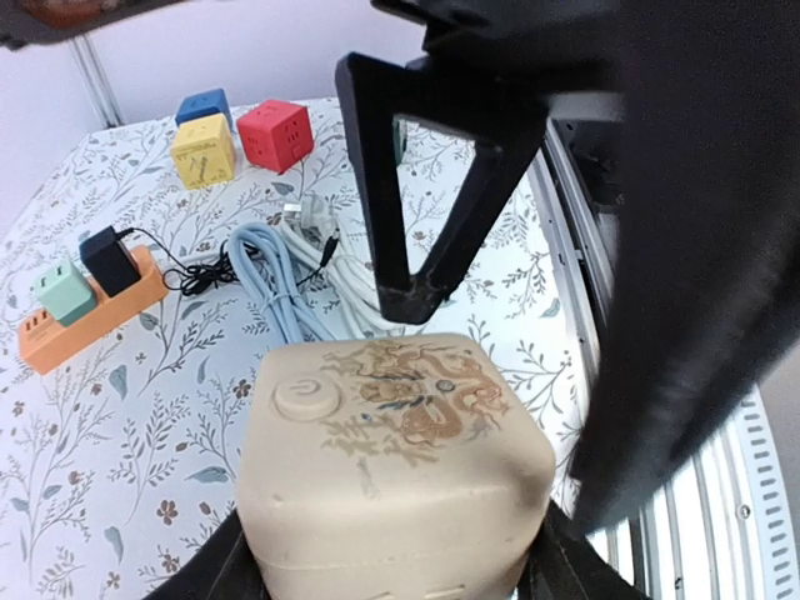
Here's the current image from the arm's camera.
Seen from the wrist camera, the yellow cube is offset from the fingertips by eight inches to the left.
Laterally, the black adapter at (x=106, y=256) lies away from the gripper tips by nine inches to the left.
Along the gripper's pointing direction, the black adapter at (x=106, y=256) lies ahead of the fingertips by eight inches.
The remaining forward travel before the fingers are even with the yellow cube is fifteen inches.
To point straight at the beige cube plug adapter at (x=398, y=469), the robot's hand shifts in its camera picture up.
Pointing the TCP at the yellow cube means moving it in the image up.
